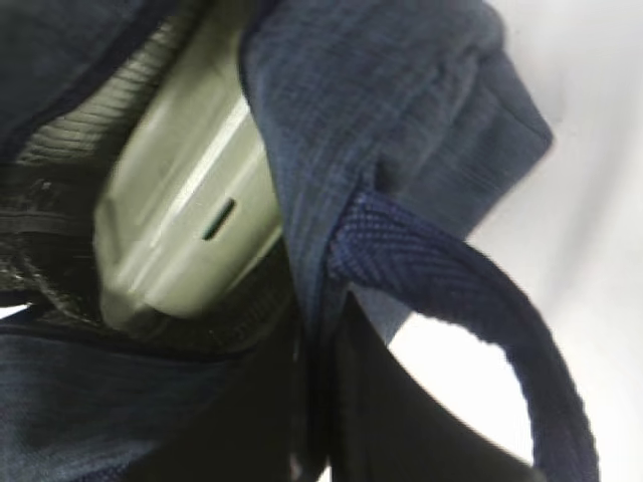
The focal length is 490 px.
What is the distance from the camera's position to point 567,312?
264mm

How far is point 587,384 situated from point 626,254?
7.0 cm

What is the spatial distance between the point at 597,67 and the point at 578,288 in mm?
122

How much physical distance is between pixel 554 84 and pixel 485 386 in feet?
0.564

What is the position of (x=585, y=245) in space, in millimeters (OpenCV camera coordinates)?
(140, 12, 266)

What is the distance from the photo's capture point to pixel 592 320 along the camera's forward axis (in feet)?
0.854

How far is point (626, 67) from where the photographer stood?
0.270 meters

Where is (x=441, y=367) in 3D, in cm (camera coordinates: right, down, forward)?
(6.6, 8.1, 27.9)

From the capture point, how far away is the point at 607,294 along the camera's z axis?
0.853ft

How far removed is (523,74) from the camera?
285 mm

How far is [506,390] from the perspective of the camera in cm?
26.8

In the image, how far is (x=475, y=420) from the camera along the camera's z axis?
271 millimetres

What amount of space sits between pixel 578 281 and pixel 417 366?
98 mm

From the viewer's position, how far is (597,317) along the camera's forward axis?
26.0 centimetres

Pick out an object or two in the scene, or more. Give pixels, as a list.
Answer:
- loop handle (472, 301)
